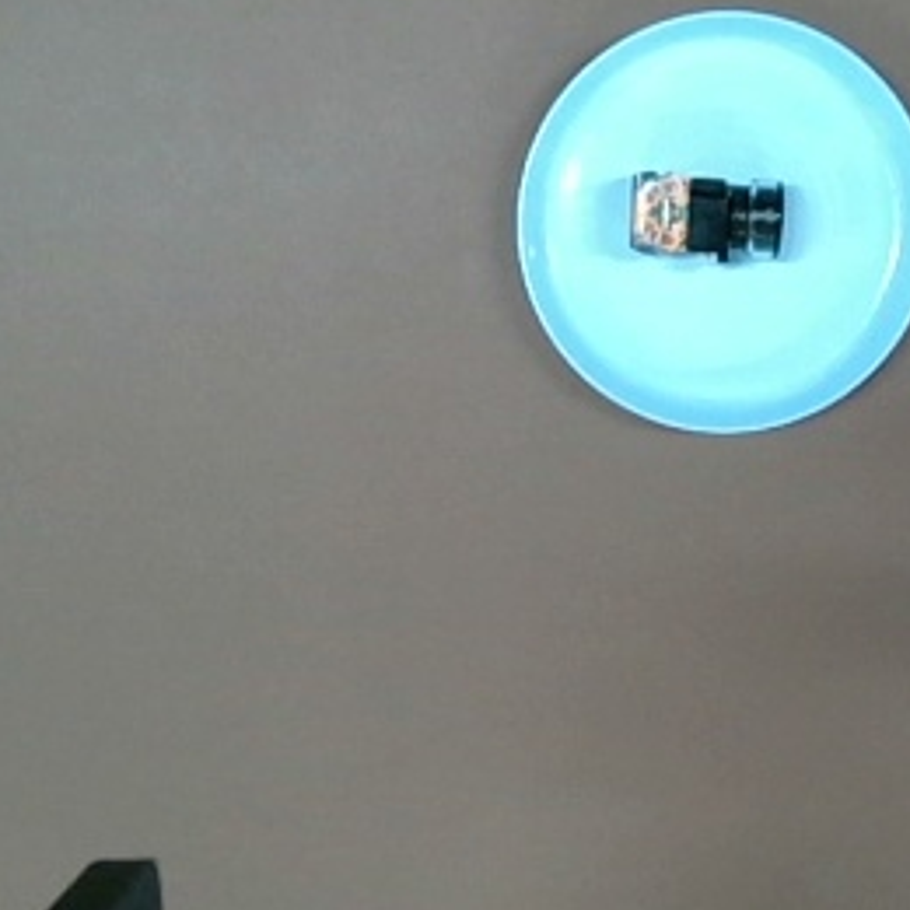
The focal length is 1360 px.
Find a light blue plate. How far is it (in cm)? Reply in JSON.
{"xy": [733, 96], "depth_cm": 60.3}
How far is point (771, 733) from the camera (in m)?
0.652
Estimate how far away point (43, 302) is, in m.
0.625
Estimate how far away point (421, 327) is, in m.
0.626
